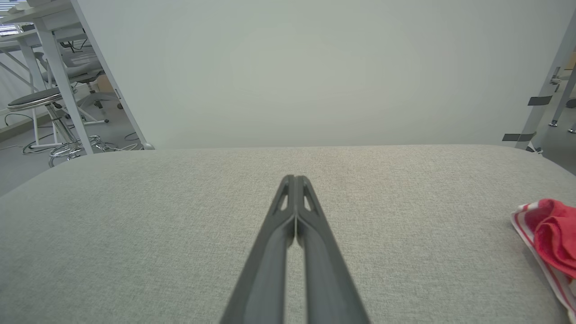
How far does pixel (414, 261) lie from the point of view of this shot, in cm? Roughly 21.1 centimeters from the viewpoint.
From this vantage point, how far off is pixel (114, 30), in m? It's about 0.625 meters away.
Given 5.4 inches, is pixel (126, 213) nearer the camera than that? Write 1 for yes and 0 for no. 0
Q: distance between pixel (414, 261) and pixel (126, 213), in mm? approx 374 millimeters
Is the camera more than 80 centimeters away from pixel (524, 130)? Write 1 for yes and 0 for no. 0
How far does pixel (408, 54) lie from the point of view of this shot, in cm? It's 48.1 centimeters away.
